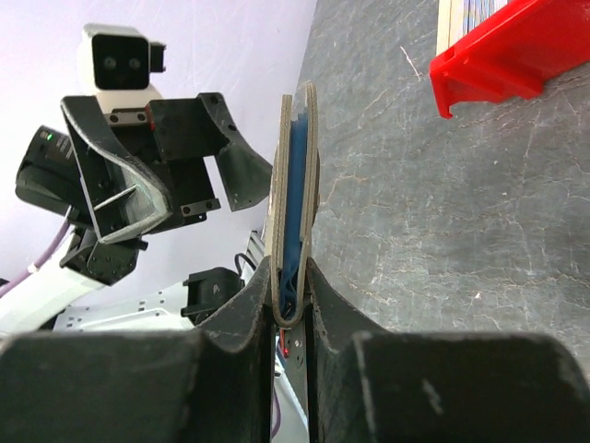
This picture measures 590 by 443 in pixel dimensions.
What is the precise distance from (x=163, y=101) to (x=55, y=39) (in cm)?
52.1

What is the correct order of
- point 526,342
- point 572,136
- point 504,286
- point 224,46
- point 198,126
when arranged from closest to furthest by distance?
1. point 526,342
2. point 572,136
3. point 504,286
4. point 198,126
5. point 224,46

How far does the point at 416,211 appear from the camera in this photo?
330 mm

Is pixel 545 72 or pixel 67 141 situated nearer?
pixel 545 72

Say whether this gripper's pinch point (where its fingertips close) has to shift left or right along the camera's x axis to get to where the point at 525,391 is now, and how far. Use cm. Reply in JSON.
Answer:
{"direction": "right", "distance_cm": 2.2}

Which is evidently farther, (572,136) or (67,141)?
(67,141)

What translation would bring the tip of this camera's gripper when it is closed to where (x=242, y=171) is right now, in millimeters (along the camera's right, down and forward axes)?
(-35, -55, 117)

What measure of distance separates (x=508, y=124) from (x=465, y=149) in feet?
0.13

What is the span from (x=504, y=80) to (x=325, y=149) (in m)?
0.33

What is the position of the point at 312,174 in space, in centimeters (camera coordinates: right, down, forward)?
(0.6, -1.5, 11.2)

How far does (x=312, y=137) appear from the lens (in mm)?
113

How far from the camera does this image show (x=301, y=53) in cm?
75.1

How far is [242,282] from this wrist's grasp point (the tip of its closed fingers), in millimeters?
396

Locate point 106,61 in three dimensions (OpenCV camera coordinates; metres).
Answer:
(-0.139, -0.120, 0.265)

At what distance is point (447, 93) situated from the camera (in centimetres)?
24.5

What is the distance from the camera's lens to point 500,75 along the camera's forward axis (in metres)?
0.21

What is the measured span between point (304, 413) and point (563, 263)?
0.36m

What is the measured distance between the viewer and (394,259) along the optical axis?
348mm

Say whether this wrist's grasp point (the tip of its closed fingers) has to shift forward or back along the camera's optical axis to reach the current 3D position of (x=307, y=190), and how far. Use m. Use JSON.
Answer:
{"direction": "back", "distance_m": 0.037}

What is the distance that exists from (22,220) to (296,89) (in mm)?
589

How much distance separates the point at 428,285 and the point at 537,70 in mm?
171

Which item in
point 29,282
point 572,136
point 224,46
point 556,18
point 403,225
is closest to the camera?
point 556,18

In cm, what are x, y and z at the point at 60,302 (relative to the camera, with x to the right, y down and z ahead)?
(-27.2, 9.2, 41.7)

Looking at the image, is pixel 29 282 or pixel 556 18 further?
pixel 29 282

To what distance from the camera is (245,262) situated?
0.82 meters

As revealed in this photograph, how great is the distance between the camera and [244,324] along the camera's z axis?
82 mm

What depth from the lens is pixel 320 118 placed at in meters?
0.57
